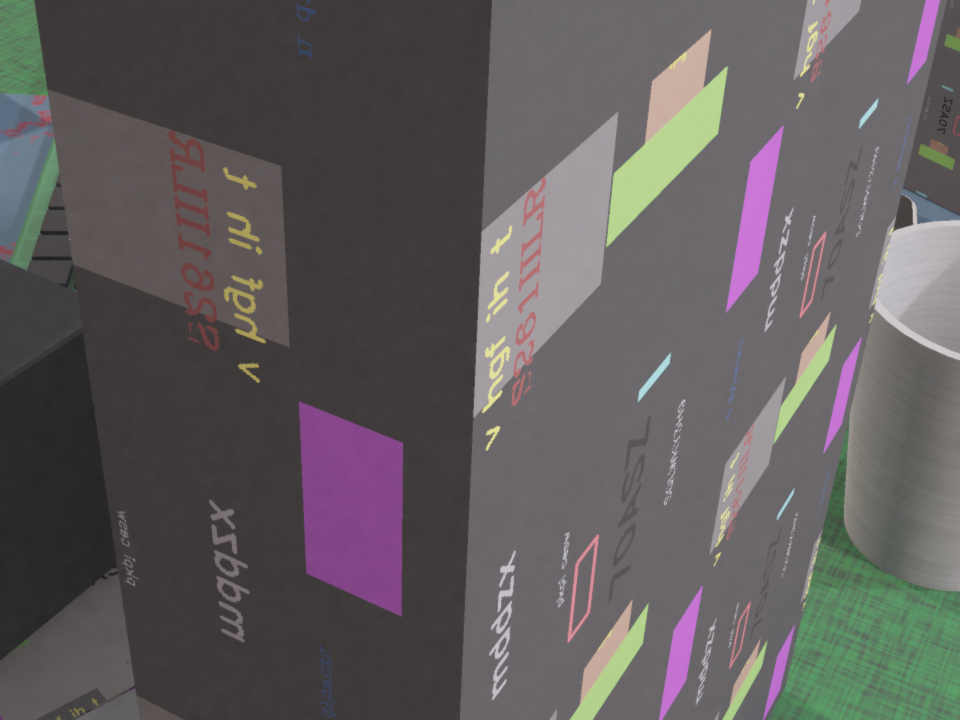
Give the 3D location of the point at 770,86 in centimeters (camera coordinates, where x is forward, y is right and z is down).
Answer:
(21.0, 4.1, -3.9)

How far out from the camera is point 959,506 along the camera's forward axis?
1.445 ft

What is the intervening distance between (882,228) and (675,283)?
0.142 meters

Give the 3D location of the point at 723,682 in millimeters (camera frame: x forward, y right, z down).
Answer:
(336, 55, 73)

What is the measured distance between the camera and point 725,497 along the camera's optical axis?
0.896 feet

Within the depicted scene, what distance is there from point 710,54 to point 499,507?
62 millimetres

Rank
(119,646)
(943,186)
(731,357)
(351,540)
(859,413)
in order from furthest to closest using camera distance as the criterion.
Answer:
(943,186) → (859,413) → (119,646) → (731,357) → (351,540)

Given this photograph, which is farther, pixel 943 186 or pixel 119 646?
pixel 943 186

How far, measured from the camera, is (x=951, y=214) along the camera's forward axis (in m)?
0.658

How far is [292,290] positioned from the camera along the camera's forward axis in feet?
0.512

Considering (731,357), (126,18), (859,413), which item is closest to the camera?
(126,18)

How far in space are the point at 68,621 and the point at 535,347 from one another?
274 mm

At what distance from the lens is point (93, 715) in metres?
0.380

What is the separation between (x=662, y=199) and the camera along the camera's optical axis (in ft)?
0.602

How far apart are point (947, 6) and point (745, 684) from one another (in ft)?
1.212

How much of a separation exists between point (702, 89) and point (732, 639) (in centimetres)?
17.5

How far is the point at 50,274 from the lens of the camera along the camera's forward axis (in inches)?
22.11

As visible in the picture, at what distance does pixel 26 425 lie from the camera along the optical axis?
1.190 ft

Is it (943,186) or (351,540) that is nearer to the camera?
(351,540)

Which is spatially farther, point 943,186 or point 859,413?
point 943,186

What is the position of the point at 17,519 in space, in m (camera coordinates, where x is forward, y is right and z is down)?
(0.372, -0.116, 0.040)

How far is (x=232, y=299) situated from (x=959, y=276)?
1.183 ft

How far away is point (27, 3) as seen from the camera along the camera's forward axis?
0.807 metres
